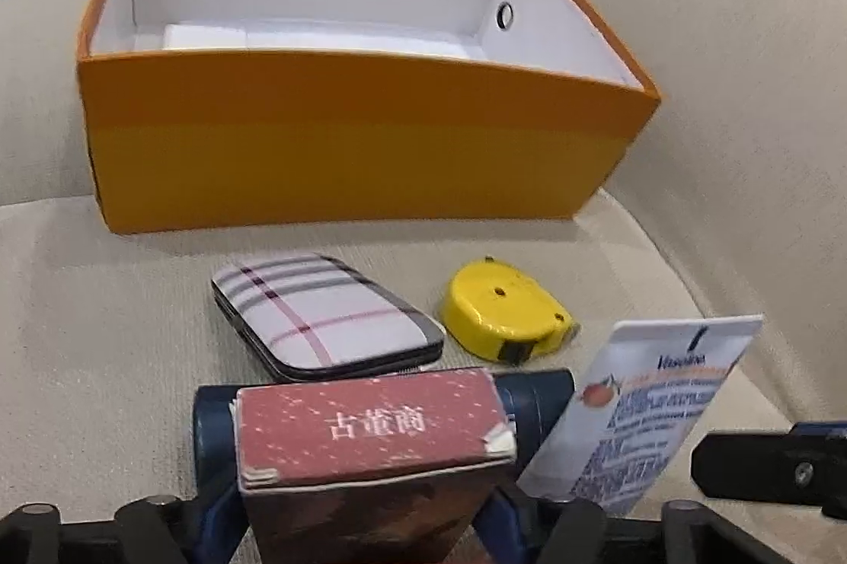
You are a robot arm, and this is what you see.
Which would a vertical shutter slit moving right-to-left across the frame expose last, the yellow tape measure or the red book?
the red book
If a list named the yellow tape measure as the bulky one and the orange box at pixel [362, 158] as the compact one, would the list contain an error?
yes
Poking the yellow tape measure so it drifts toward the red book: left or right side, as the camera sees it?
right
Switching sharp focus from the yellow tape measure to the red book, should the focus distance move farther or nearer?
nearer
If the true camera distance of the yellow tape measure were mistakenly recorded as the distance of the red book, would the recorded value for the red book be too low or too high?
too high
After rotating the image 180 degrees, would the yellow tape measure be shown lower than the red book?
yes
